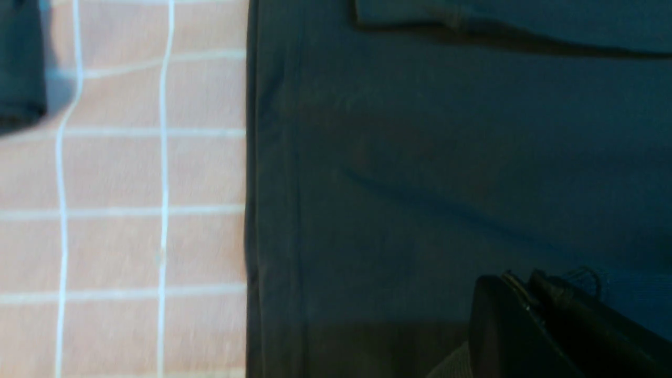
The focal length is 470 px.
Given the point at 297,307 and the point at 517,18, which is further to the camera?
the point at 517,18

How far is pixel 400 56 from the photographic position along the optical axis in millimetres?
248

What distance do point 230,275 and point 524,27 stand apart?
20.4cm

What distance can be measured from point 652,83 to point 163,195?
10.50 inches

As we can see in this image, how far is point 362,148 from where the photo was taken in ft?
0.780

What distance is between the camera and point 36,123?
0.240m

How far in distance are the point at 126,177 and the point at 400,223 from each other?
0.139 m

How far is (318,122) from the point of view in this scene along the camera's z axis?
0.791 ft

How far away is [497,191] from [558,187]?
3.2cm

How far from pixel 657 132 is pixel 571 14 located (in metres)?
0.079

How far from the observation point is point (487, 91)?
250 millimetres

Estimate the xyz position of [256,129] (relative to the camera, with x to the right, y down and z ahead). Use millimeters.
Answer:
(-41, -33, 241)

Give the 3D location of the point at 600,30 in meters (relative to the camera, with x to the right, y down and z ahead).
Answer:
(0.145, -0.091, 0.263)

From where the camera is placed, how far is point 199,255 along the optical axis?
23.5 centimetres

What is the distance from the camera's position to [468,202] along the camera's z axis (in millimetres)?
237

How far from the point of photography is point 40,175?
236 millimetres

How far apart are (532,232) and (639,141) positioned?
0.261 feet

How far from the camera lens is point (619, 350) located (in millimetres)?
86

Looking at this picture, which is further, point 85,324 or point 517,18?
point 517,18

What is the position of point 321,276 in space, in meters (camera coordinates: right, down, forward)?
(-0.008, 0.039, 0.225)
